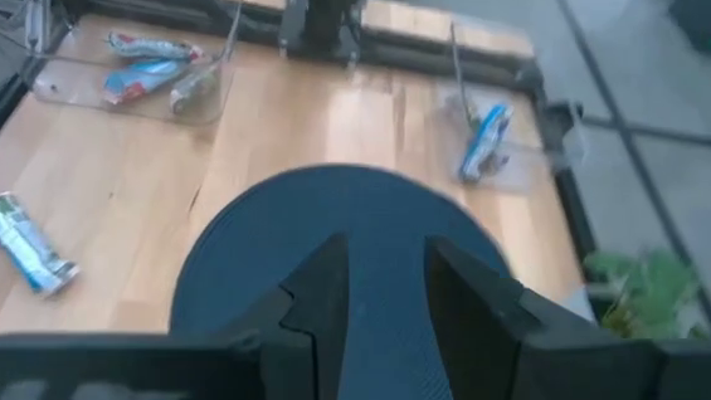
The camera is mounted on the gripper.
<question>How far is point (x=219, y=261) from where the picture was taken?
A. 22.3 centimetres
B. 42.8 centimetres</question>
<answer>B</answer>
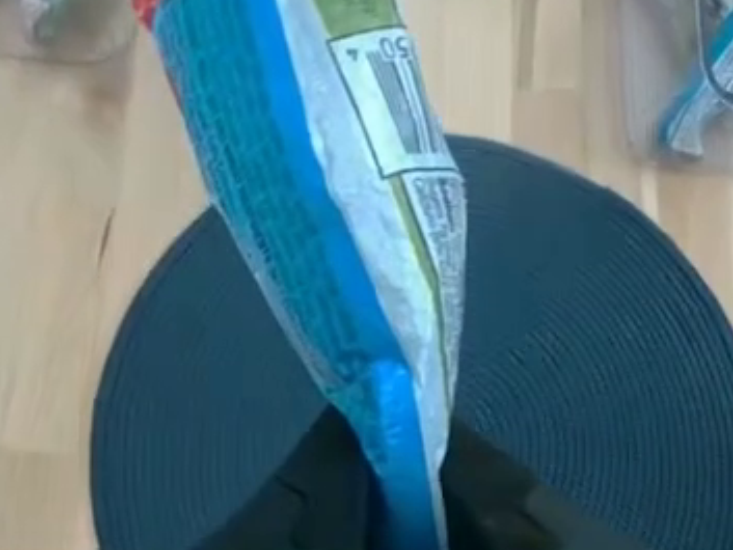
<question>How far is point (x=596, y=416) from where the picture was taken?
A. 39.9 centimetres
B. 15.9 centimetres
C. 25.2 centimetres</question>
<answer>A</answer>
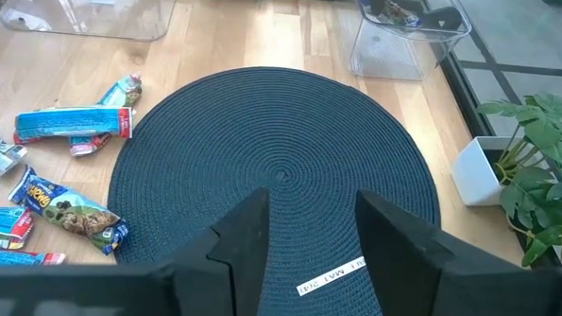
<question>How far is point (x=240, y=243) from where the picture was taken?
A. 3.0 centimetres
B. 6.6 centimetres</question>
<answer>B</answer>
